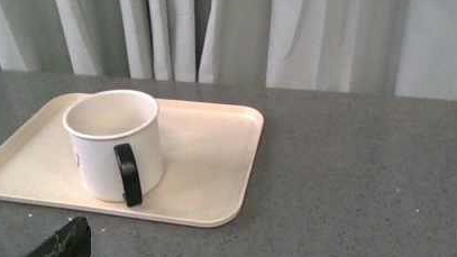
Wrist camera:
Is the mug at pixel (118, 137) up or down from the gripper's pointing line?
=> Down
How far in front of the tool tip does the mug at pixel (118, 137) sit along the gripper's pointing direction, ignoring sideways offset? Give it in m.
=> Roughly 0.278 m
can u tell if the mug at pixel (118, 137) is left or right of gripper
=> Left
